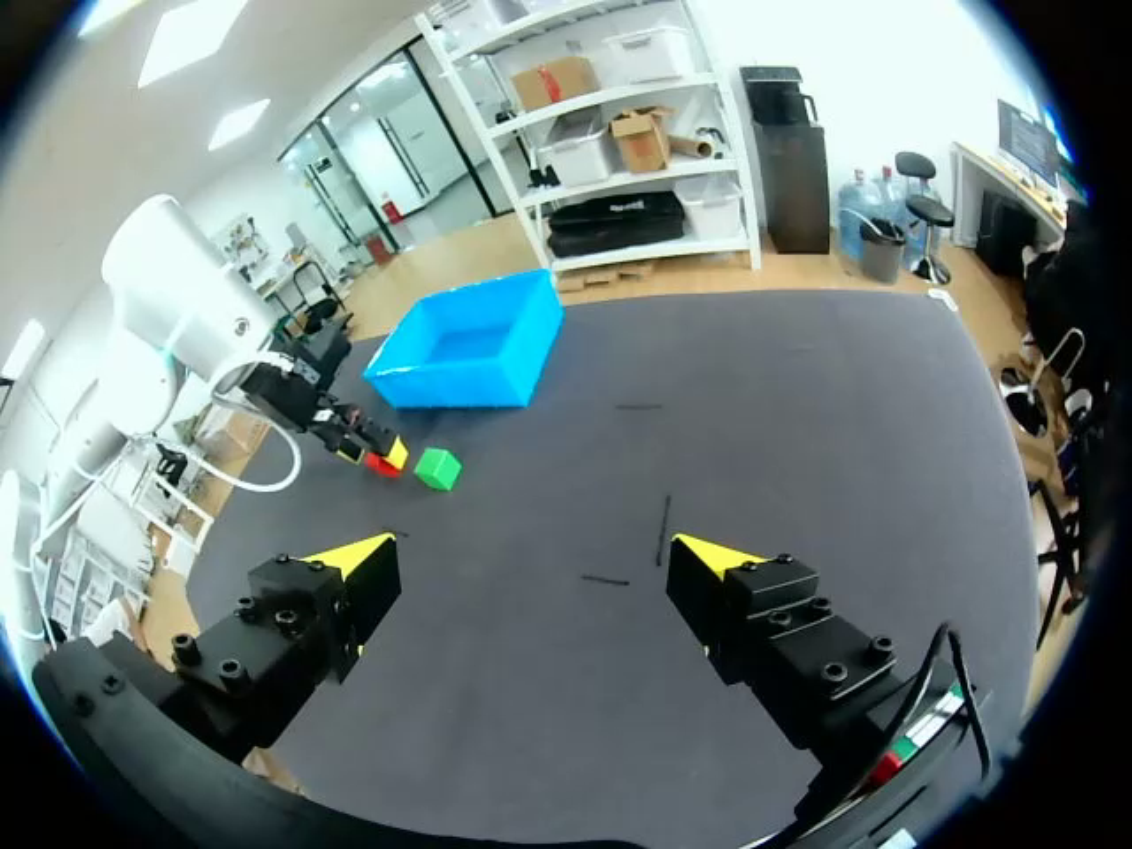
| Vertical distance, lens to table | 0.266 meters |
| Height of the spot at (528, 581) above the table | 0.000 meters |
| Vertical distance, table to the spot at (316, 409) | 0.134 meters |
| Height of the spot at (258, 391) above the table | 0.189 meters |
